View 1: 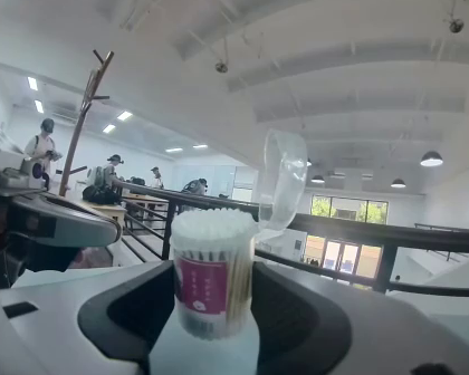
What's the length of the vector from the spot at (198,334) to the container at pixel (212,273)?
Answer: 5cm.
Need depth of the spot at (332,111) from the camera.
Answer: 391cm.
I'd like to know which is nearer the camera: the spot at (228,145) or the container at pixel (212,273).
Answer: The container at pixel (212,273).
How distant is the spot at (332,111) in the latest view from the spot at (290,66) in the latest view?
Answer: 169cm.
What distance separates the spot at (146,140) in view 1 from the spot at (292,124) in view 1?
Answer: 482cm.
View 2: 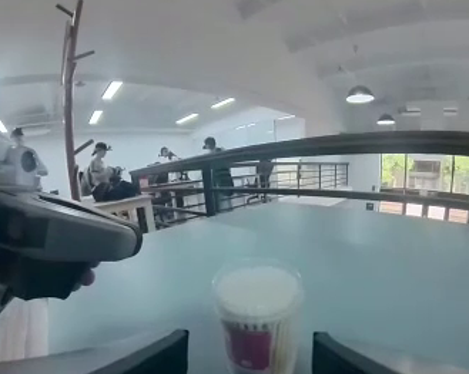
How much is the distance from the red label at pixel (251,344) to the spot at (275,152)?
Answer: 101cm.
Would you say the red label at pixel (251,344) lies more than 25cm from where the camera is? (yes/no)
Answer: No.
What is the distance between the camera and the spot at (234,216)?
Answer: 73cm.
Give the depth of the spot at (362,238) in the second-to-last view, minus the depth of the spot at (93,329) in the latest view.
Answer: 43cm.
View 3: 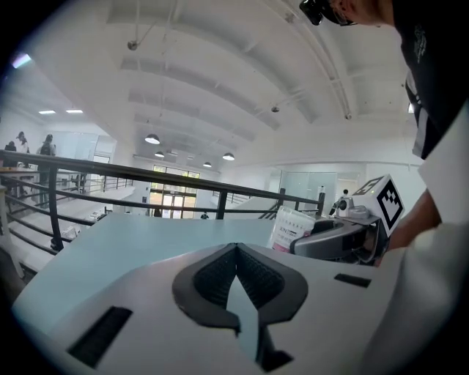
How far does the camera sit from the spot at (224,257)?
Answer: 8cm.
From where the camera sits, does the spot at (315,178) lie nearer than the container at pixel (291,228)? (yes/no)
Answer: No.
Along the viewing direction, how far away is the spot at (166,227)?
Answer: 50cm.
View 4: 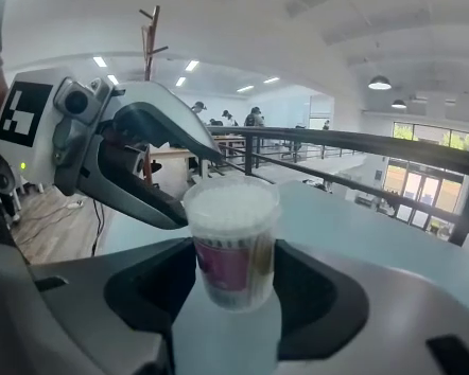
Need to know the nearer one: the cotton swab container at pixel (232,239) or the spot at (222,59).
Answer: The cotton swab container at pixel (232,239).
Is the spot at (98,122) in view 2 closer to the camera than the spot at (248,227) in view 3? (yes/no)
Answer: No.
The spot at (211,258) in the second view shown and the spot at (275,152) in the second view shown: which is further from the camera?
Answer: The spot at (275,152) in the second view shown.
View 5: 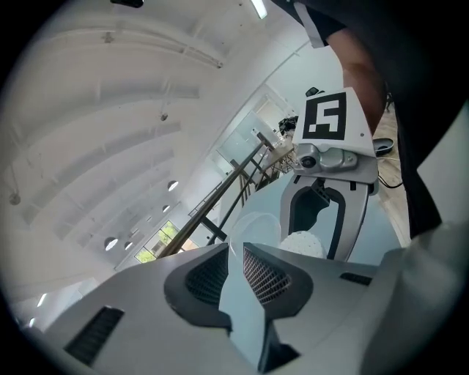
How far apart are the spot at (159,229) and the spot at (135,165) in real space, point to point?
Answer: 407cm.
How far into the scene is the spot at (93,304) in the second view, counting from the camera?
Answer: 24cm.
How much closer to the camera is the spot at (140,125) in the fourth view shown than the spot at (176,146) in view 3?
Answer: 568cm.
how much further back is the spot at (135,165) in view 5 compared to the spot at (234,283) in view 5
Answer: 279cm.
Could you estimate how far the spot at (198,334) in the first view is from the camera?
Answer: 9cm.
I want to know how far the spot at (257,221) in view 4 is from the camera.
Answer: 8cm.
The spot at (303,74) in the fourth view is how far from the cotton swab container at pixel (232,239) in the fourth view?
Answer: 477cm.
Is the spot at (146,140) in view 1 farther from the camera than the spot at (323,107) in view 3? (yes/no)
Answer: Yes.
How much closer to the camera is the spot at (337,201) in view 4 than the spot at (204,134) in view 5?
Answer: 338cm.
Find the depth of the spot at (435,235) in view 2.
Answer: 39cm.
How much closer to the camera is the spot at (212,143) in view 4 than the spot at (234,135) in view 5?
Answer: 503cm.
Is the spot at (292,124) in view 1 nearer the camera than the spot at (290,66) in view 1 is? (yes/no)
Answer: No.
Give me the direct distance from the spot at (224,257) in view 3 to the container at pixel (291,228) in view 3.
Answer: 9cm.
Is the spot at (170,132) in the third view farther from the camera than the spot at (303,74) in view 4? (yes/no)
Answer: Yes.
